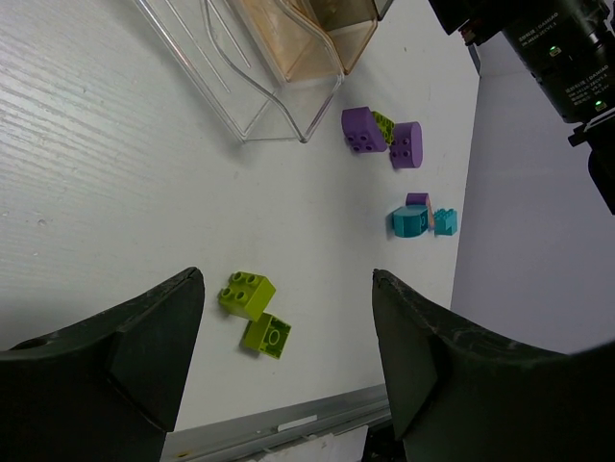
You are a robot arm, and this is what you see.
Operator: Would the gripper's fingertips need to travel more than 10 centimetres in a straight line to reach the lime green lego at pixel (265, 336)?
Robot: Yes
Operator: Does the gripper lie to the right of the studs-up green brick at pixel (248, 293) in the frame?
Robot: Yes
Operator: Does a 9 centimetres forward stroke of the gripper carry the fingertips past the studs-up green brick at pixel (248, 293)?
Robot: Yes
